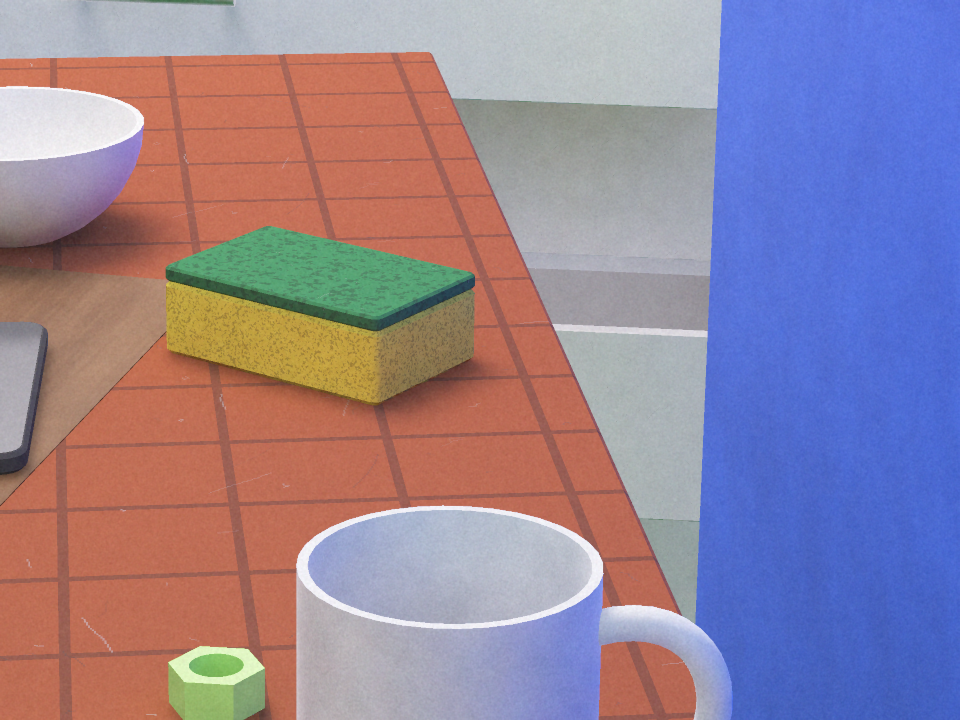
Say the depth of the sponge at (320, 314). In millimeters, please.
1239 millimetres.

Which has the larger distance to the camera, pixel (375, 379) or pixel (343, 547)?
Pixel (375, 379).

If I'm looking through this camera, how far away is pixel (610, 668)? In millimeters, please.
1024 millimetres.

Which one is more distant from the lens: the nut at (216, 684) or pixel (308, 345)?
Pixel (308, 345).

Tell me if pixel (289, 654) is nearer to the camera than 600 millimetres. Answer yes or no.
No.

Estimate depth: pixel (658, 35). In millimeters, please.
2208 millimetres.

